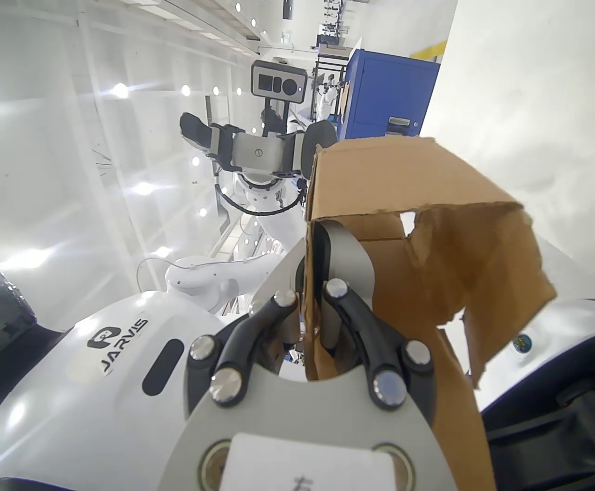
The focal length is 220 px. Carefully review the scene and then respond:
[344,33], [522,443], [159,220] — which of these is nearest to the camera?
[522,443]

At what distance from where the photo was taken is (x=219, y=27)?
463.6cm

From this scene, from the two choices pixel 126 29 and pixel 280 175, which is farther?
pixel 126 29

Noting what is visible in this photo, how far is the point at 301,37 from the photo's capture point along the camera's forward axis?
17.459ft

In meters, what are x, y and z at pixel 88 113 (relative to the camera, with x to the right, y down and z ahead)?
(-2.935, -1.645, 2.765)

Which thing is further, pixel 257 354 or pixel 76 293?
pixel 76 293

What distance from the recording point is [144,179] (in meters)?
3.707

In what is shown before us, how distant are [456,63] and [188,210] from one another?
5.221m

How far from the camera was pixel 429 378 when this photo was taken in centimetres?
6.3

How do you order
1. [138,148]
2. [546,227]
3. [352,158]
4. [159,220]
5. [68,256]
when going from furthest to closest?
1. [159,220]
2. [138,148]
3. [68,256]
4. [546,227]
5. [352,158]

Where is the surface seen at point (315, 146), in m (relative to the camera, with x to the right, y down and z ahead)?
(0.014, -0.088, 0.223)

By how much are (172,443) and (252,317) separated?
25.0 cm

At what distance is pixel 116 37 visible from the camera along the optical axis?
291.2 cm

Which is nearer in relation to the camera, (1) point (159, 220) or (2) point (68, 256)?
(2) point (68, 256)

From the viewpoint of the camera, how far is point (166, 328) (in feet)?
0.929

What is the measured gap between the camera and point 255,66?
0.252 meters

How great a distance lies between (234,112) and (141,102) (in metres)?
2.797

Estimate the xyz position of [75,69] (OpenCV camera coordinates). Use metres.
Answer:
(-2.947, -2.121, 2.516)

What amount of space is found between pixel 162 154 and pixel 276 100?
15.382 feet

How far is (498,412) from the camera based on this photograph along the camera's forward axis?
525mm

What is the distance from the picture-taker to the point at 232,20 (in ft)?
15.800

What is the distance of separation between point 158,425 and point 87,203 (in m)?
3.999

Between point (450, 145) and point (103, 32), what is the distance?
4.690 meters
